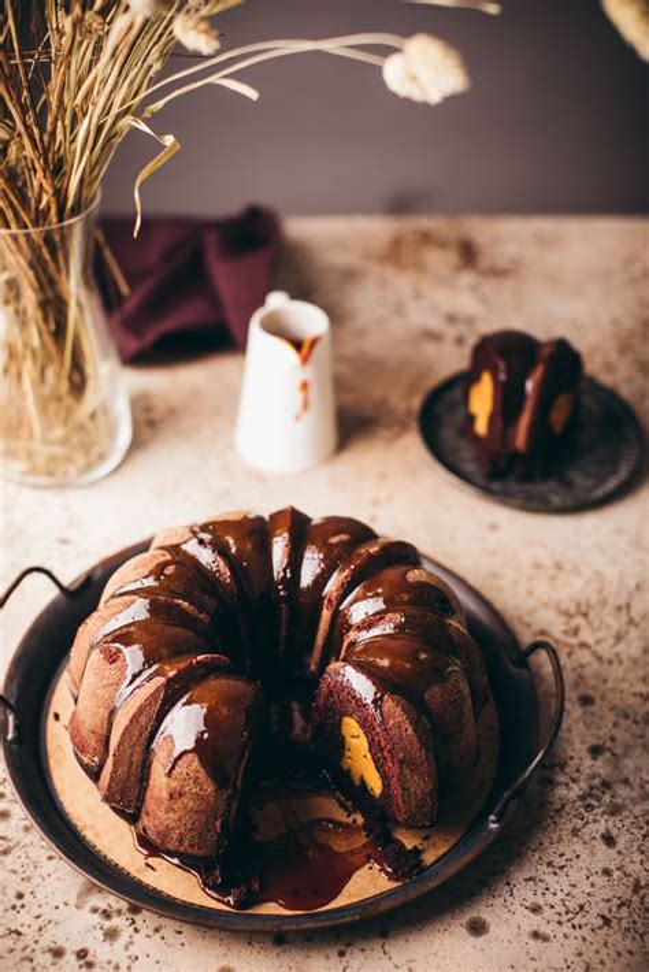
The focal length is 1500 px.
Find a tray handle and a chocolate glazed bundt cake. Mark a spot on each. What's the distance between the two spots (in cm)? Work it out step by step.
Tray handle: at (552, 729), depth ~ 85.9 cm
Chocolate glazed bundt cake: at (241, 663), depth ~ 90.5 cm
Gap across the image ~ 18.3 cm
Depth gap = 90.5 - 85.9 = 4.6 cm
Total distance = sqrt(gap across the image**2 + depth gap**2) = sqrt(18.3**2 + 4.6**2) = 18.9 cm
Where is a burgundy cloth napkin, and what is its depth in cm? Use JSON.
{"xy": [188, 277], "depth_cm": 118.8}
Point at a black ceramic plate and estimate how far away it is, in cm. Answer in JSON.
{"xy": [573, 479], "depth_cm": 108.0}
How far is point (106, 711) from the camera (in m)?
0.833
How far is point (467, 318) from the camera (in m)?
1.240
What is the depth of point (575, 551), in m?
1.038
